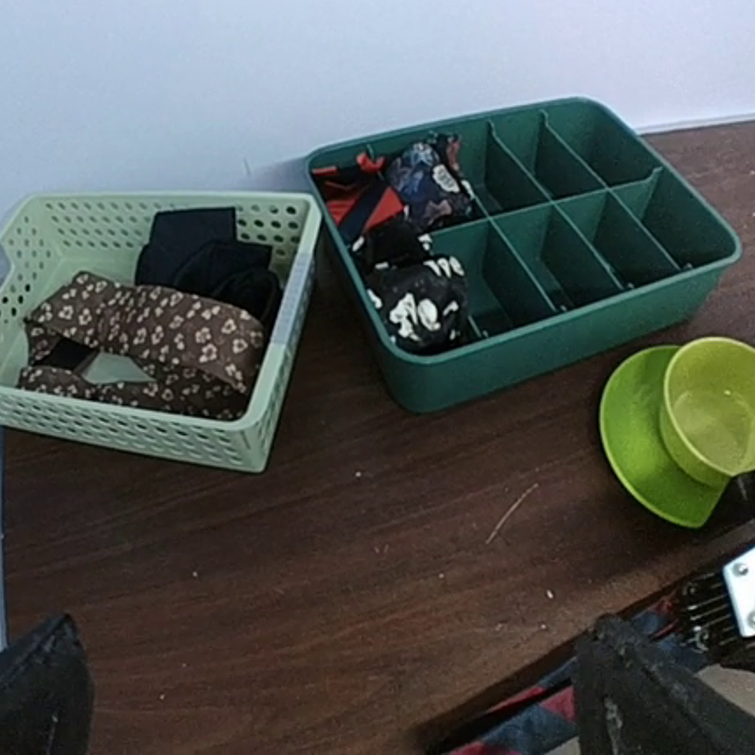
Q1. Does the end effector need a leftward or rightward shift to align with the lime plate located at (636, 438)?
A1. Right

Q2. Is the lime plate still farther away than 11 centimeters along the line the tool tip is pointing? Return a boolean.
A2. True

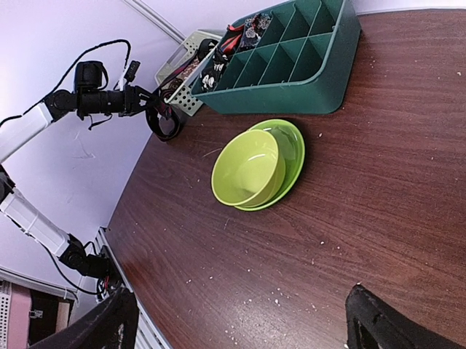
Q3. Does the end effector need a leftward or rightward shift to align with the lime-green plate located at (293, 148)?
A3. Right

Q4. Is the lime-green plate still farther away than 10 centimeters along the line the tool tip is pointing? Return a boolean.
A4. True

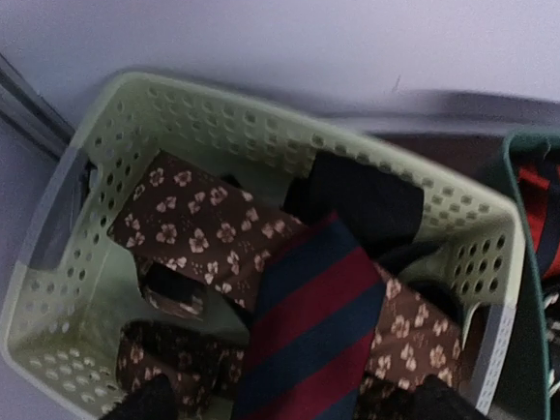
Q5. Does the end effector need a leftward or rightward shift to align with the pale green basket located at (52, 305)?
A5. Left

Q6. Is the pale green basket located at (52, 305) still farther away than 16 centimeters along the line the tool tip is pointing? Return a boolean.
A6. False

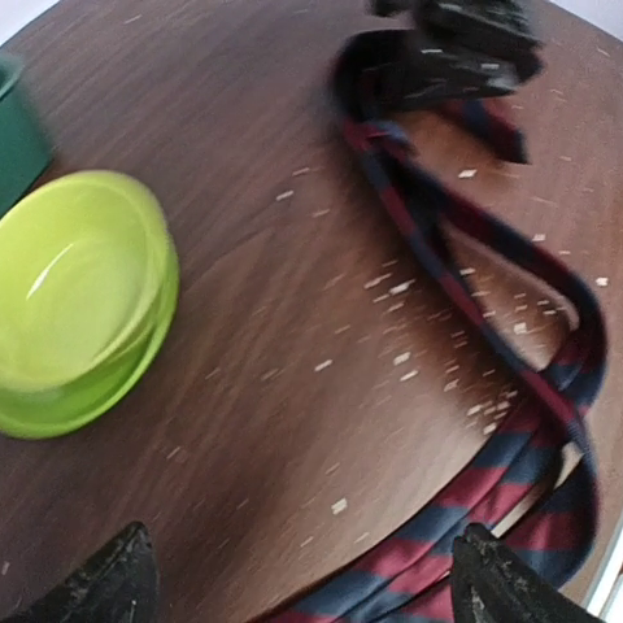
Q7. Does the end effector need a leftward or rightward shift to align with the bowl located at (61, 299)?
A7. Left

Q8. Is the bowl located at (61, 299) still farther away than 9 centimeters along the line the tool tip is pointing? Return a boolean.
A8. True

